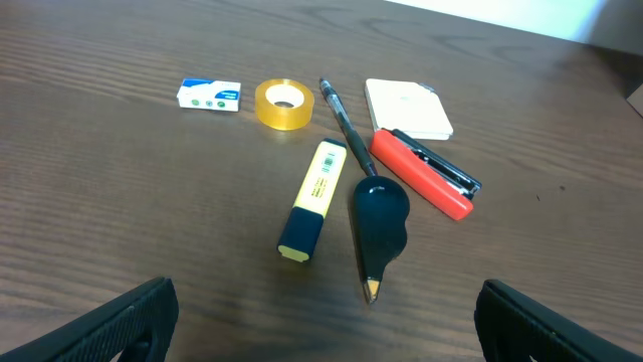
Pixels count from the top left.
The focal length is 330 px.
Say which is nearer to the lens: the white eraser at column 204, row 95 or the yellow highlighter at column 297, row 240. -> The yellow highlighter
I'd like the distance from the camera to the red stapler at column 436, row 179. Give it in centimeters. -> Roughly 27.0cm
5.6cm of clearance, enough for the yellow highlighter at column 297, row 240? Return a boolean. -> True
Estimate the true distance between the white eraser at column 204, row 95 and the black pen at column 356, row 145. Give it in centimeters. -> Roughly 14.4cm
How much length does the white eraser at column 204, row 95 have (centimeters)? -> Roughly 5.3cm
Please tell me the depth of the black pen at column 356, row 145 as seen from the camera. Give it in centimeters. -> Roughly 29.6cm
